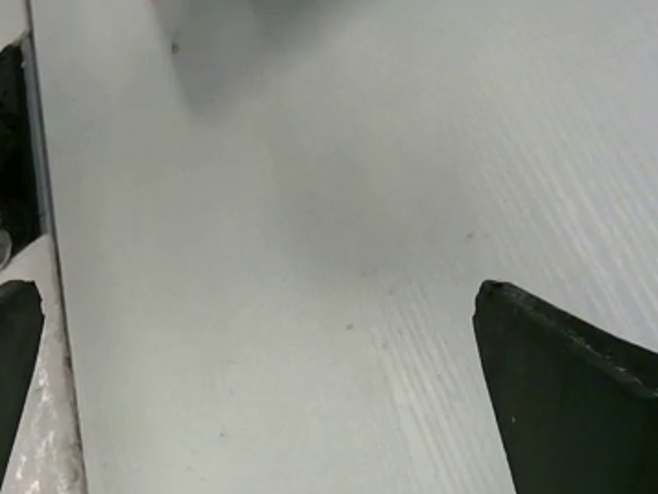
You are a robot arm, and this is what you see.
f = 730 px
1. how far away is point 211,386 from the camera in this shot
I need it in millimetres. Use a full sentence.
Looking through the camera, point 211,386 is about 377 millimetres away.
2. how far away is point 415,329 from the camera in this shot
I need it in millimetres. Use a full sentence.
Looking through the camera, point 415,329 is about 320 millimetres away.
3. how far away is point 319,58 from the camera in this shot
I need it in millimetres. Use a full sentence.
Looking through the camera, point 319,58 is about 388 millimetres away.
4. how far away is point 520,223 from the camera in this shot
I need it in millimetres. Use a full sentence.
Looking through the camera, point 520,223 is about 304 millimetres away.
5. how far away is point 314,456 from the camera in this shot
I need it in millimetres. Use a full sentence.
Looking through the camera, point 314,456 is about 334 millimetres away.
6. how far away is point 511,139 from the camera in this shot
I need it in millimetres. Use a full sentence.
Looking through the camera, point 511,139 is about 315 millimetres away.
